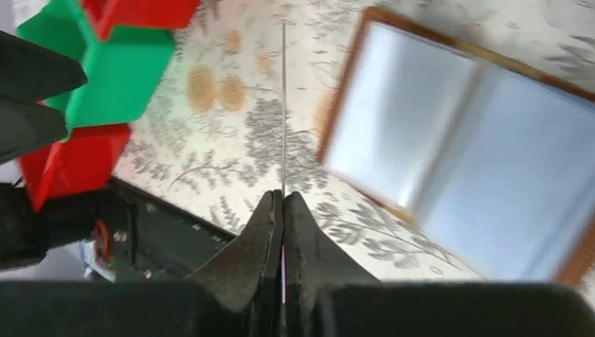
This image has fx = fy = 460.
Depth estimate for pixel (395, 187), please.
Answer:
around 262 mm
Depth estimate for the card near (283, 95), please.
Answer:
around 321 mm
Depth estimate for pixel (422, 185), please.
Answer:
around 250 mm
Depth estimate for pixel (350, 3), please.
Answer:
around 271 mm
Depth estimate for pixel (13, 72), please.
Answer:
around 212 mm
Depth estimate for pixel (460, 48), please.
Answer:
around 230 mm
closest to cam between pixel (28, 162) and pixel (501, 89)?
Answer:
pixel (501, 89)
